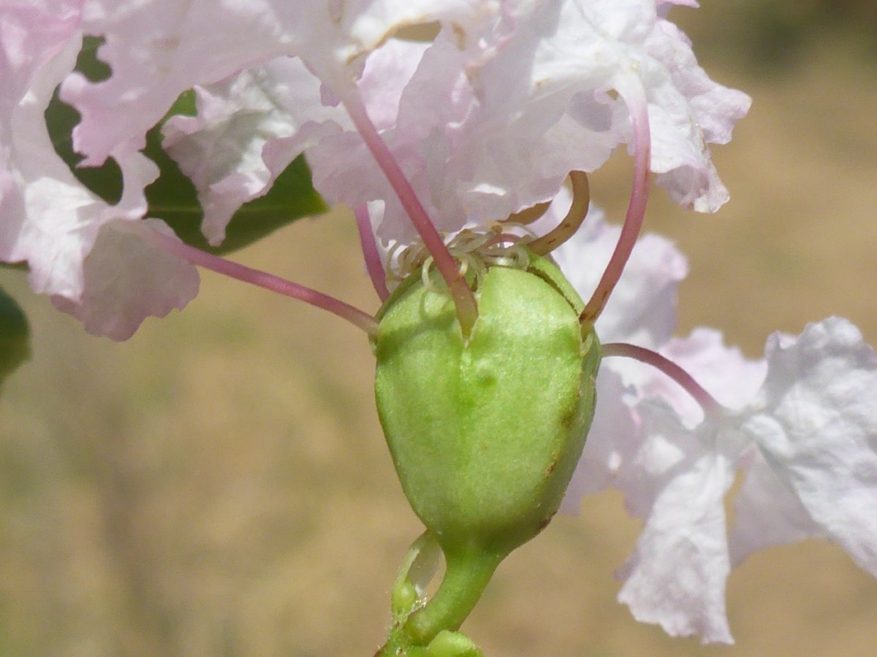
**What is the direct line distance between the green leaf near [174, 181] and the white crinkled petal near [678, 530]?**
Looks like 2.3 centimetres.

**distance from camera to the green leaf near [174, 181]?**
About 6.5 centimetres from the camera.

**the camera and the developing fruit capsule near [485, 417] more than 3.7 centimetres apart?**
yes

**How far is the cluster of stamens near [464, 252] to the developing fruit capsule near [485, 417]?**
About 0.6 centimetres apart.

